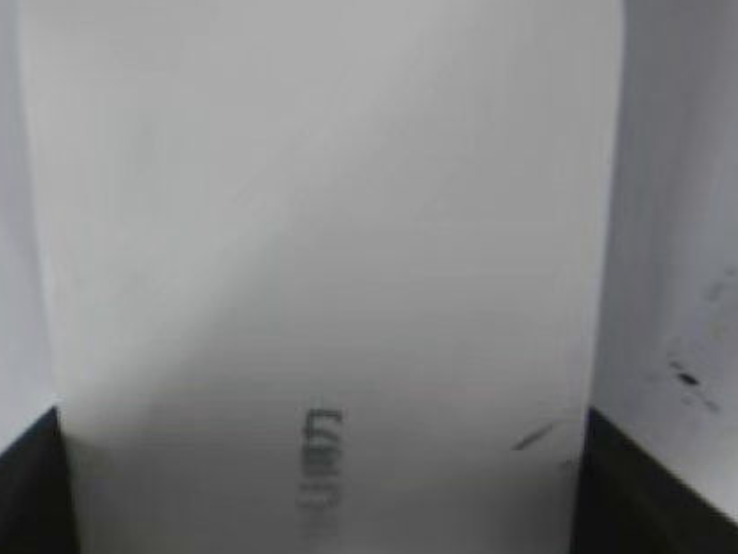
Euclidean distance the eraser at (324, 236) to point (338, 456) (cm): 2.6
farther one between point (628, 256) and the eraser at (324, 236): point (628, 256)
distance from camera to point (342, 242) (cm): 9.2
distance between point (342, 242) and point (628, 256) (cm): 5.1
